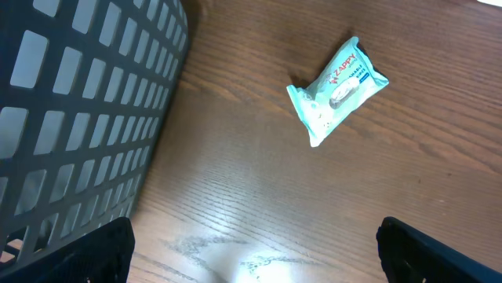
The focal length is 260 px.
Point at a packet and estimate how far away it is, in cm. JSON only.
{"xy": [351, 81], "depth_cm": 29.6}
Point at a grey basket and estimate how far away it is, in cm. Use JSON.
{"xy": [92, 52], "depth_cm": 15.9}
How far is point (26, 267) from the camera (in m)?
0.063
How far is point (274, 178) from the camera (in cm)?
34.6
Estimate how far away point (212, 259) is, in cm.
35.7
